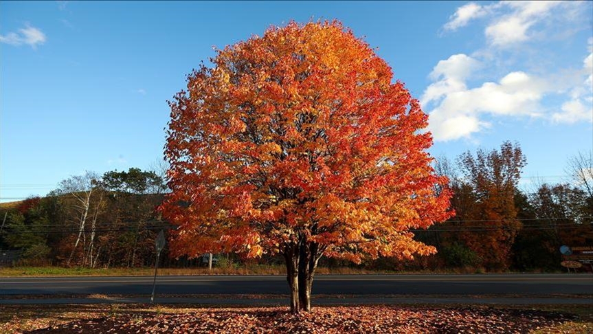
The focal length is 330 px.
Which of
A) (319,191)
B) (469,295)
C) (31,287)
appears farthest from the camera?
(31,287)

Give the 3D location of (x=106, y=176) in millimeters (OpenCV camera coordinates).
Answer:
(-27330, 1436, 47188)

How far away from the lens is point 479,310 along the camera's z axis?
1208cm

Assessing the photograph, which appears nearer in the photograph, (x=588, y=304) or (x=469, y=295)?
(x=588, y=304)

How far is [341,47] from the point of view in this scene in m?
9.49

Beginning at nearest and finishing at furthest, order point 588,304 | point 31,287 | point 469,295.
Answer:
point 588,304
point 469,295
point 31,287

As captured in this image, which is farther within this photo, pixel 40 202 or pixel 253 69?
pixel 40 202

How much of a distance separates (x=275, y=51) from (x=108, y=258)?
144ft

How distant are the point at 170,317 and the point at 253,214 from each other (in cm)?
535

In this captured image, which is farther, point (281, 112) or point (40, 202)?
point (40, 202)

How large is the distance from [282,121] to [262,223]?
267cm

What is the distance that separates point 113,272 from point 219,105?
31.1 meters

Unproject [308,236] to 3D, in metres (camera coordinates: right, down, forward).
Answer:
(0.31, 1.75, 8.28)

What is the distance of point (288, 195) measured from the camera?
8828 millimetres

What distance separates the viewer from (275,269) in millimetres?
31625

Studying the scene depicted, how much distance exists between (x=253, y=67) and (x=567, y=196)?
42358 millimetres

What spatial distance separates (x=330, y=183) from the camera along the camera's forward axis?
7.41 metres

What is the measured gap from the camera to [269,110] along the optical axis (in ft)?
25.6

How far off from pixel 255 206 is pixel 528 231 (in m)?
39.3

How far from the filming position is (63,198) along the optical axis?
165ft

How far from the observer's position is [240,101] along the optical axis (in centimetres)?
819

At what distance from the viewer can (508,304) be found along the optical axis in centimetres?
1488

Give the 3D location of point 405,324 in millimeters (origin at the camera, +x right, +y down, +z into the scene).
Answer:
(3062, 4447, 9234)
